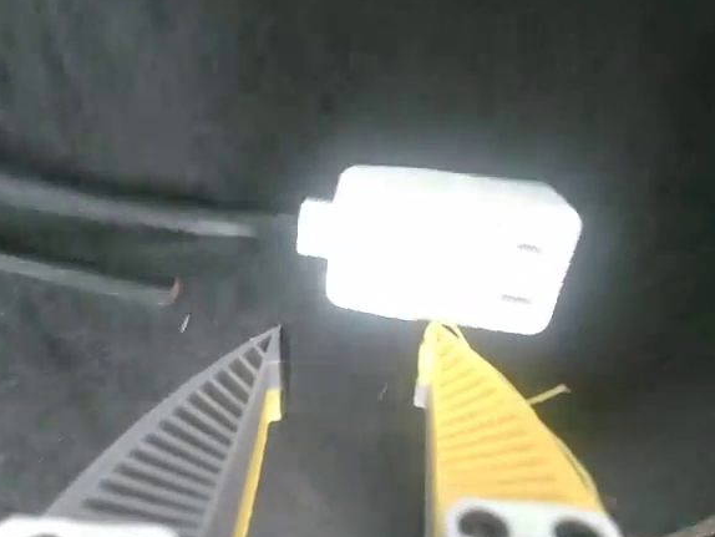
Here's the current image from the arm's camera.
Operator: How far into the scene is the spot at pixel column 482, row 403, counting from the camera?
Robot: Looks like 10cm.
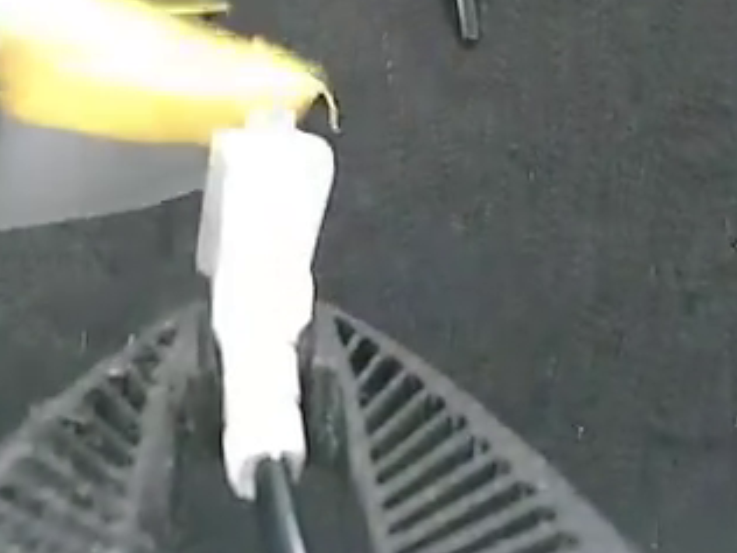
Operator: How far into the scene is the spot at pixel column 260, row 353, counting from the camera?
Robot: Looks like 12cm.
